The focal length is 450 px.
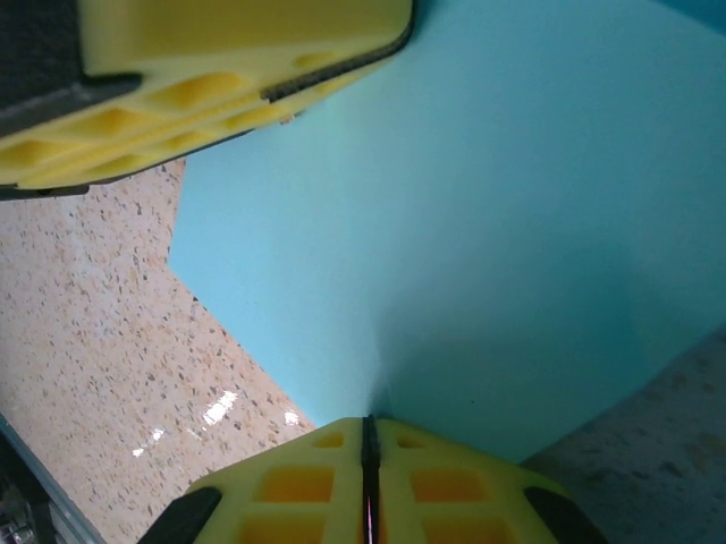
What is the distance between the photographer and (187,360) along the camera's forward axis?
133 mm

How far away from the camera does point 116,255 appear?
0.145 metres

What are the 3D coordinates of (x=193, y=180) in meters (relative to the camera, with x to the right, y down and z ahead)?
(-0.042, -0.024, 0.109)

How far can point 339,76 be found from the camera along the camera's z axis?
66mm

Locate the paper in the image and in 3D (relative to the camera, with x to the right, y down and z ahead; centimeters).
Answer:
(488, 227), at (1.9, -0.8, 6.8)

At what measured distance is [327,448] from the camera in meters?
0.077

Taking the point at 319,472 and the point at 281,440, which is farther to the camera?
the point at 281,440

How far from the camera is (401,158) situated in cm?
7.4

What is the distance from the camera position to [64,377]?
20.7cm

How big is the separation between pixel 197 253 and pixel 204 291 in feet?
0.035

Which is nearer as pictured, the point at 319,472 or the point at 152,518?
the point at 319,472

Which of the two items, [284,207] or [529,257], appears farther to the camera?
[284,207]

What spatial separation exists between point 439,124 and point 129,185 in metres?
0.100

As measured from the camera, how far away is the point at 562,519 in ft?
0.183

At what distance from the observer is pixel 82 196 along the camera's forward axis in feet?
0.488

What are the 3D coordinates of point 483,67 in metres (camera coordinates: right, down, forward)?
(0.017, -0.030, 0.063)

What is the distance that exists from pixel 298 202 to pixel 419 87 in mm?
34
